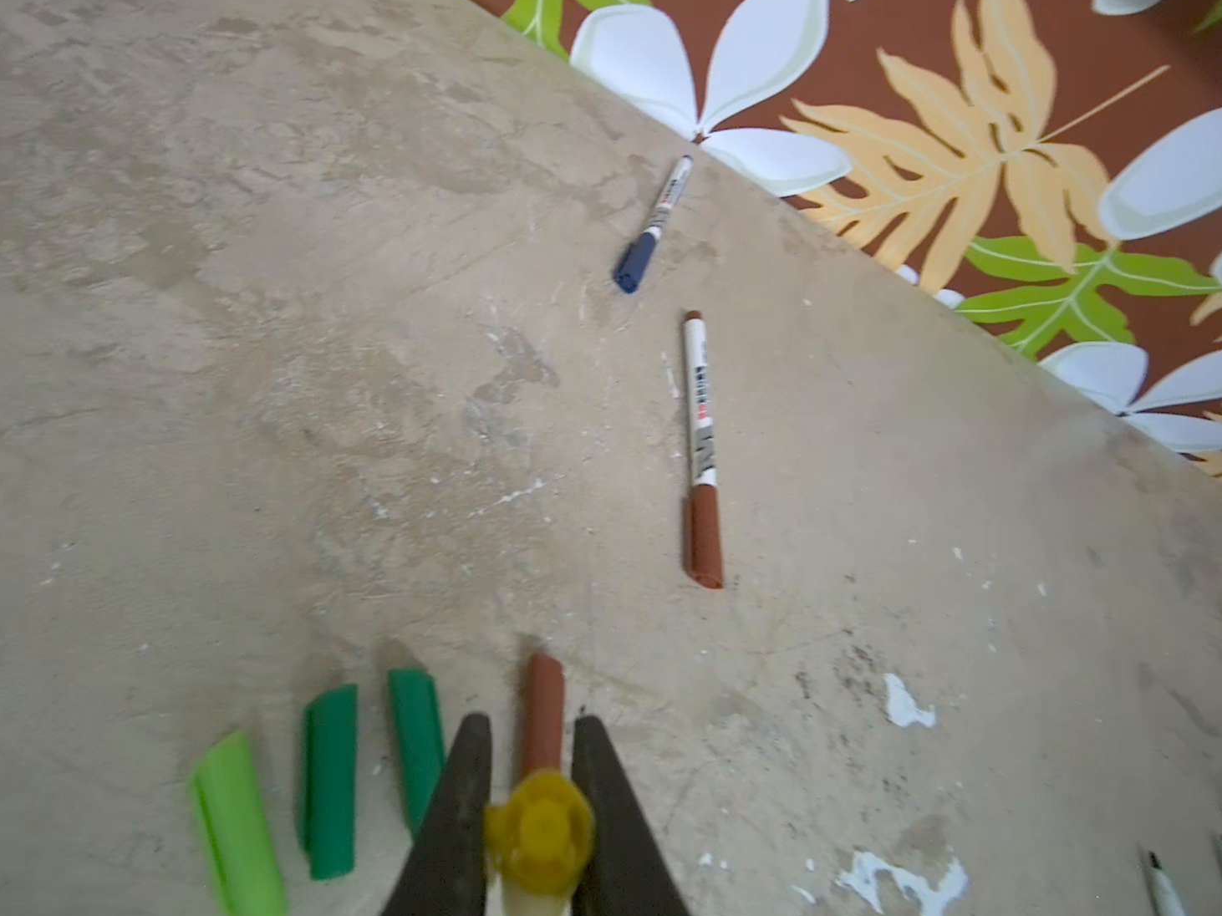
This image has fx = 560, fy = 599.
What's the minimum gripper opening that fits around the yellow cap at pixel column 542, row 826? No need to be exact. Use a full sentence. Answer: From the image, the width of the yellow cap at pixel column 542, row 826 is estimated at 13 mm.
